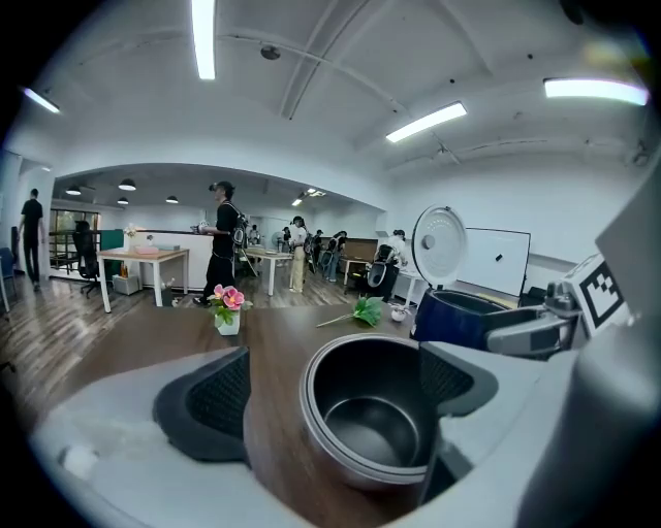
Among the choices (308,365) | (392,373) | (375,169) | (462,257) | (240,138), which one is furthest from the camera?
(375,169)

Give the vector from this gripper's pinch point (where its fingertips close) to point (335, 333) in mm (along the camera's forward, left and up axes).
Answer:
(396, 14, -162)

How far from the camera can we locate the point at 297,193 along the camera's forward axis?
4942 millimetres

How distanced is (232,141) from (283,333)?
10.251 ft

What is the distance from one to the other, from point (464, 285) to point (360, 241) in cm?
285.1

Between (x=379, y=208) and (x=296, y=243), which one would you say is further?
(x=379, y=208)

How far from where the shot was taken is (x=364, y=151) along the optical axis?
9.002 ft

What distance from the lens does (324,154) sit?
261.7 centimetres

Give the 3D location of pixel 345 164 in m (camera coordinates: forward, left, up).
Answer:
(2.844, -0.178, 2.189)

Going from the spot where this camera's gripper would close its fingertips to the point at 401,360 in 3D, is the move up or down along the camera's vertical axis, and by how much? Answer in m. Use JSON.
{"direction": "down", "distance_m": 0.113}

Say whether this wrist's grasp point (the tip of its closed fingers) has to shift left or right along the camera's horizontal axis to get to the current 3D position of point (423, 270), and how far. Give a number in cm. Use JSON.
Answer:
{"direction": "right", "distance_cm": 25.0}

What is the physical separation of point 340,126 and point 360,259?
3.212 m

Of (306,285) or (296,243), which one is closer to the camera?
(296,243)

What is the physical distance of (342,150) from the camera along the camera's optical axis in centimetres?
273.8

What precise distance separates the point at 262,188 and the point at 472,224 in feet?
18.203

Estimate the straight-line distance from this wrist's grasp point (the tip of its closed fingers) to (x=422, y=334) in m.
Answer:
0.310

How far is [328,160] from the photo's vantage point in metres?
2.680

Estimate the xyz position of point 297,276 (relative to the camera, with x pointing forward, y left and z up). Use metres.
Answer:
(3.053, 0.776, -0.134)

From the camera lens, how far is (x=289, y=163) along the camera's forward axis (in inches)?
93.57

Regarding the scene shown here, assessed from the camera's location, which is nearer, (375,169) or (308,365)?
(308,365)

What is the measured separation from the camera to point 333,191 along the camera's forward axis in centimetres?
284.9

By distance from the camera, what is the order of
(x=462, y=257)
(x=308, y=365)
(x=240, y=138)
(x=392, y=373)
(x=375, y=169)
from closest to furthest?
(x=308, y=365) < (x=392, y=373) < (x=462, y=257) < (x=240, y=138) < (x=375, y=169)

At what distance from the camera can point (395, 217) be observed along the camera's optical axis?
3510 mm

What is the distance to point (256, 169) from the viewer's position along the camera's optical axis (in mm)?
2152

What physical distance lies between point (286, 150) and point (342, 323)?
304.7cm

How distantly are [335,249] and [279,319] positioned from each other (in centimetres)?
382.8

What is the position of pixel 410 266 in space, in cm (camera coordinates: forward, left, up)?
(329.2, -164.7, 8.4)
